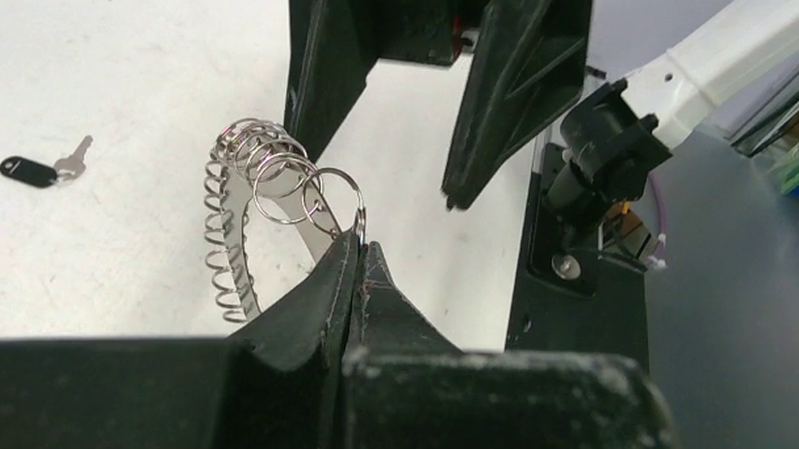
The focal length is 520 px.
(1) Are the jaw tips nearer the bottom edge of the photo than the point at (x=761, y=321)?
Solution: No.
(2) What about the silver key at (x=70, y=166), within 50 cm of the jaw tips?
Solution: Yes.
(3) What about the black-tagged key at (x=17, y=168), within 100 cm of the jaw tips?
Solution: Yes.
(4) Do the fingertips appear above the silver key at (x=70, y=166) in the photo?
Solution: No.
